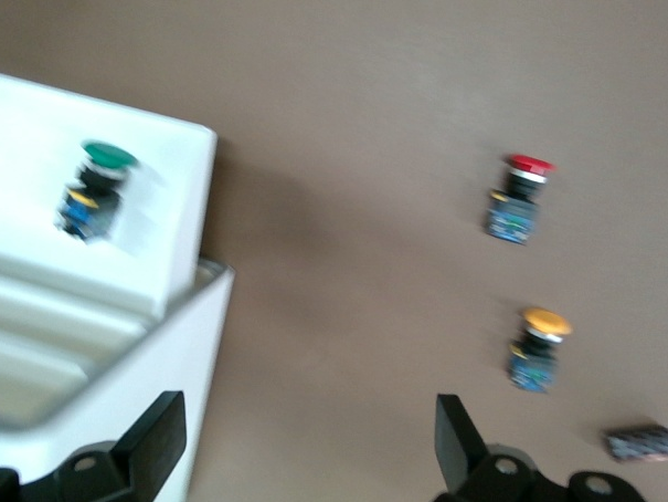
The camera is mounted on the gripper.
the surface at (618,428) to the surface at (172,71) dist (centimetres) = 60.7
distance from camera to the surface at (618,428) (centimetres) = 46.6
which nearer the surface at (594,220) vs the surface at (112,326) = surface at (112,326)
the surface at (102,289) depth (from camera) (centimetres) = 39.8
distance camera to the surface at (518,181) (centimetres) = 38.8
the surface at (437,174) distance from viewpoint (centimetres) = 41.7
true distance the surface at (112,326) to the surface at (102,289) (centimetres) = 7.1
